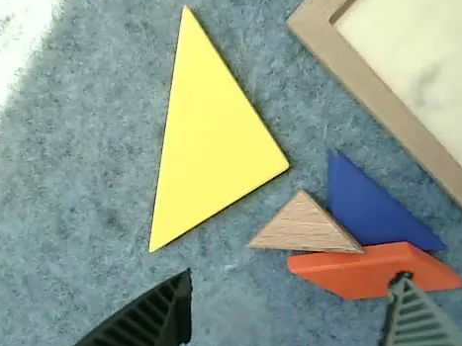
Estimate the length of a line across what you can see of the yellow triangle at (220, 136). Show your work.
True size ≈ 4.1 cm
Edge pixels: (166, 129), (276, 144)
Size in pixels = √((276 − 166)² + (144 − 129)²) = 111 px
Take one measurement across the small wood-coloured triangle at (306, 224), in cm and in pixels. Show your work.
True size ≈ 2.2 cm
Edge pixels: (305, 250), (309, 195)
Size in pixels = √((309 − 305)² + (250 − 195)²) = 55 px
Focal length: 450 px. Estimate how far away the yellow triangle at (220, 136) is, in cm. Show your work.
Distance from the camera = focal length × true size / size in pixels = 450 × 4.1 / 111 = 16.6 cm
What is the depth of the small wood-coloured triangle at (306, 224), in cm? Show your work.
Distance from the camera = focal length × true size / size in pixels = 450 × 2.2 / 55 = 18.0 cm
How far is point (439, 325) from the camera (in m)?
0.097
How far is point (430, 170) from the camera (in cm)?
16.8
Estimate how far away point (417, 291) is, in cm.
11.0
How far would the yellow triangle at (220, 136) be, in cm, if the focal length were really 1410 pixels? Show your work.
Distance from the camera = focal length × true size / size in pixels = 1410 × 4.1 / 111 = 52.1 cm
